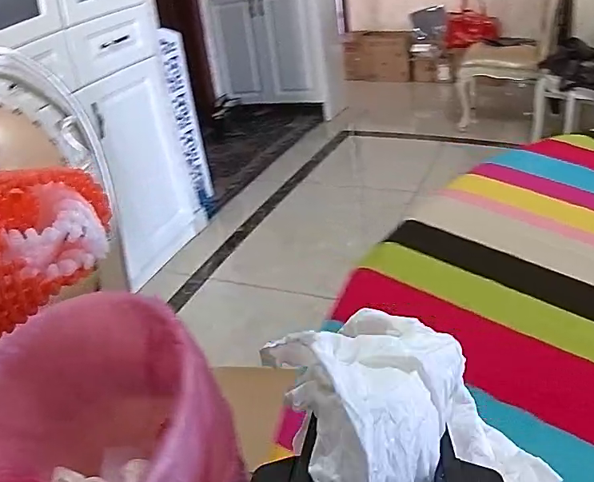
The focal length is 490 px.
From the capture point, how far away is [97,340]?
0.404 m

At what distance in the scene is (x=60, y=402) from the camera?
1.353ft

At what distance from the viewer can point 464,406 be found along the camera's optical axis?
10.3cm

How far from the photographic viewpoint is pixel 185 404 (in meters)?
0.273

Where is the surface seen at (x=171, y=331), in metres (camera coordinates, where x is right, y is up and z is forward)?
(-0.090, -0.061, 0.337)

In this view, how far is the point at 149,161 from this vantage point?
182.6 centimetres

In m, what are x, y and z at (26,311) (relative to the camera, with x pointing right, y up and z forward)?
(-0.119, -0.026, 0.190)

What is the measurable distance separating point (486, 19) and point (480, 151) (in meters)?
1.605

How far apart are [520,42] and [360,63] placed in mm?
1346

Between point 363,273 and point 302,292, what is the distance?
1.263m

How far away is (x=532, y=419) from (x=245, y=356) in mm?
1254

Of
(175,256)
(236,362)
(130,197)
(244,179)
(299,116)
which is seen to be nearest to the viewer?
(236,362)

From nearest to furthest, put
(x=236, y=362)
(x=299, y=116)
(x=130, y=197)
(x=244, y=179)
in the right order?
(x=236, y=362) → (x=130, y=197) → (x=244, y=179) → (x=299, y=116)

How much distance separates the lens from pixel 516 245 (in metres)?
0.418

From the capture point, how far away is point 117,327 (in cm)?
39.6

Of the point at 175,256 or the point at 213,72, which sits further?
the point at 213,72

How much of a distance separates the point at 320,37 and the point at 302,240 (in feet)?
5.371

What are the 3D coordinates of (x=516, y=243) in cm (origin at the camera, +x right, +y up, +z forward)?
(19.9, 0.1, 42.1)

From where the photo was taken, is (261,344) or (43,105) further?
(261,344)

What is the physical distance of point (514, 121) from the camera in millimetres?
2838

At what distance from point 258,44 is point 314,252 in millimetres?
1872

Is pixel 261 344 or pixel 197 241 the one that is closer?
pixel 261 344

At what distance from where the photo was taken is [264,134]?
308.3 centimetres
